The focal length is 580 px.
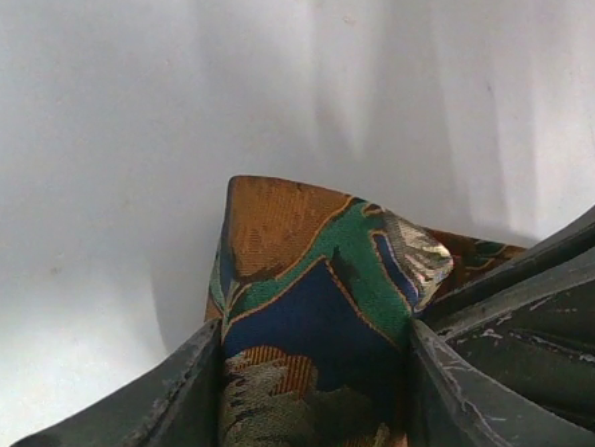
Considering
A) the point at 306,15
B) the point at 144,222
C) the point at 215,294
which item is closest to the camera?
the point at 215,294

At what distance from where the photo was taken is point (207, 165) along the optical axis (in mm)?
173

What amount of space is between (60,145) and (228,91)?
5.1cm

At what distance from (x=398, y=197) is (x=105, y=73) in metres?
0.107

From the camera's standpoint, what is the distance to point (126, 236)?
0.526 feet

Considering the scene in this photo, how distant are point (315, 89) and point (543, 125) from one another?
121mm

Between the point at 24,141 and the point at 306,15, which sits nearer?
the point at 24,141

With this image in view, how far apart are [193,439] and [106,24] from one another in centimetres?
11.5

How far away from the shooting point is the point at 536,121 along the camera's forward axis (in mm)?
253

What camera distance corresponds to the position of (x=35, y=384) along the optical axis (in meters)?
0.147

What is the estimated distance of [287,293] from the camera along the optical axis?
12.0 cm

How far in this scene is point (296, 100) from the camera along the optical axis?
0.190 meters

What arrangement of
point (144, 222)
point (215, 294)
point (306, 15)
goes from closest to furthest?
1. point (215, 294)
2. point (144, 222)
3. point (306, 15)

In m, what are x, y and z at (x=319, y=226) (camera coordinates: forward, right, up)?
(0.121, 0.005, -0.001)

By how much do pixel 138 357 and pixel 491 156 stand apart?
0.160m

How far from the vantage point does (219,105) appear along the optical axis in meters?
0.176

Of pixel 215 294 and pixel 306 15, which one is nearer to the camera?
pixel 215 294

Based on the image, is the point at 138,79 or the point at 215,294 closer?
the point at 215,294

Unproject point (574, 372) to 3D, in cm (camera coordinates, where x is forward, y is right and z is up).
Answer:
(15.0, 7.5, -4.0)

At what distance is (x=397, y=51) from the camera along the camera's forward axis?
212mm

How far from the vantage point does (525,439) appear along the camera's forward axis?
0.227ft

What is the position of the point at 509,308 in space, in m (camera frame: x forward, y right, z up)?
(0.153, 0.058, -0.023)

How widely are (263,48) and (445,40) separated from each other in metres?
0.081
